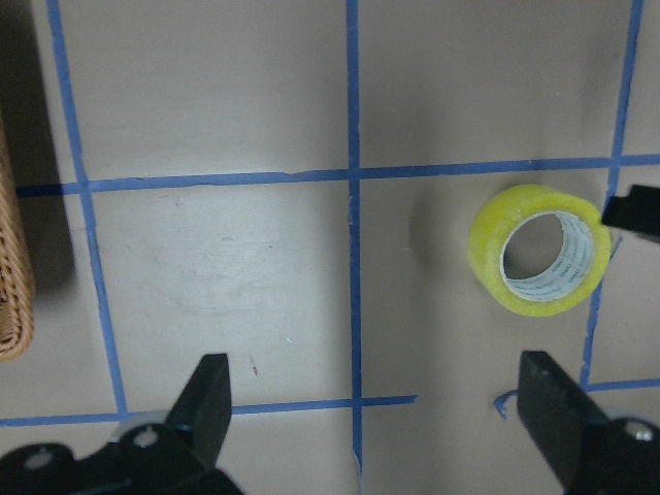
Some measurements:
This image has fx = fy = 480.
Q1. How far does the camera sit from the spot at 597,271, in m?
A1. 0.413 meters

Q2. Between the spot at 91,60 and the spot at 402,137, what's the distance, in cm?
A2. 25.9 centimeters

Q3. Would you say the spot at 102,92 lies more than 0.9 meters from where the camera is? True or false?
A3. false

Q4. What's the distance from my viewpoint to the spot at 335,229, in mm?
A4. 434 millimeters

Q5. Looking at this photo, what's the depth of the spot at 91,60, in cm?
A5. 38.2 centimeters

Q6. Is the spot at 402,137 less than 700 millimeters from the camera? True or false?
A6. true

